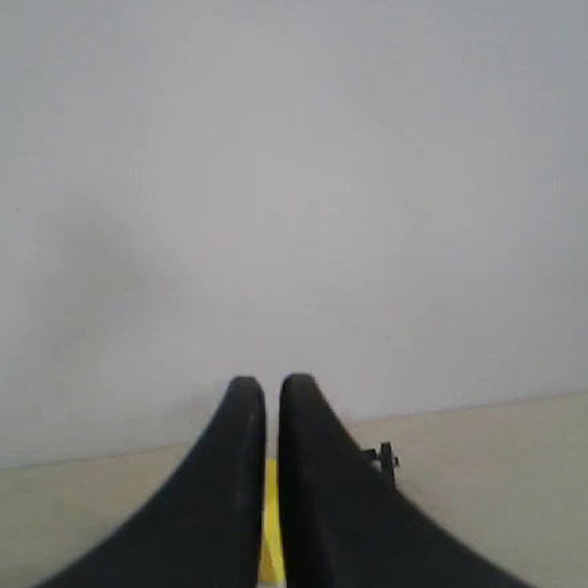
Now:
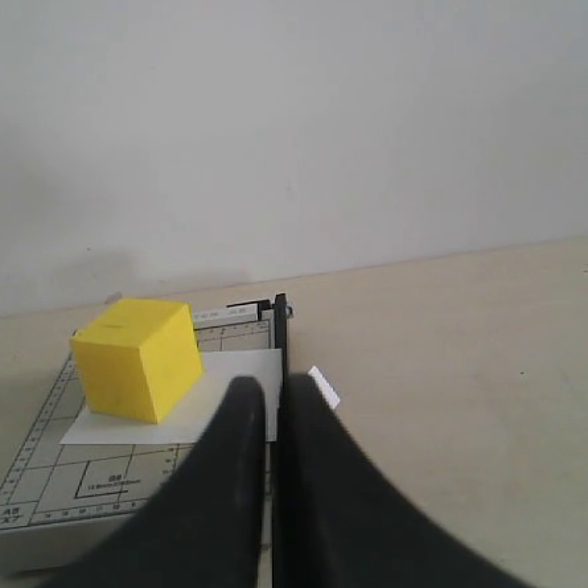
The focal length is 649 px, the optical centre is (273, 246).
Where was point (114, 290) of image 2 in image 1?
hidden
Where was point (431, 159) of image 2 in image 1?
[527, 304]
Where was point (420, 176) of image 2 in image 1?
[518, 320]
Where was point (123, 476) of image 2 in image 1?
out of view
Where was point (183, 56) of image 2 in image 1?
[288, 222]
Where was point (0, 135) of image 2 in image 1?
[128, 295]
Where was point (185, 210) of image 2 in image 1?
[291, 356]
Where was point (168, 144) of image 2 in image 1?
[275, 298]
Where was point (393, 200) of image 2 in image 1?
[491, 343]
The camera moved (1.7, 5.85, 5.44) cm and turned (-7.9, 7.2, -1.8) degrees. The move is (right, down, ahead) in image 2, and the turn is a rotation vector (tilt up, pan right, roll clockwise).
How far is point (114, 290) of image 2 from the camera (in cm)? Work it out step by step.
Match in image 1: hidden, so can't triangulate
Estimated depth ~ 72.1 cm
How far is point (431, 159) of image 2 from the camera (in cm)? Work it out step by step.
Match in image 1: (527, 304)
Lens distortion: small
Without the rotation = (527, 304) rotated by (7.9, -7.2, 1.8) degrees = (436, 220)
Disparity in y = 220 - 159 = 61 px
Pixels from centre = 220 - 246 = -26 px
Depth = (focal length * move down - pixels from centre * move ahead) / disparity = (649 * 5.85 - (-26) * 5.44) / 61 = (3796.65 - (-141.44)) / 61 = 3938.09 / 61 = 64.6 cm
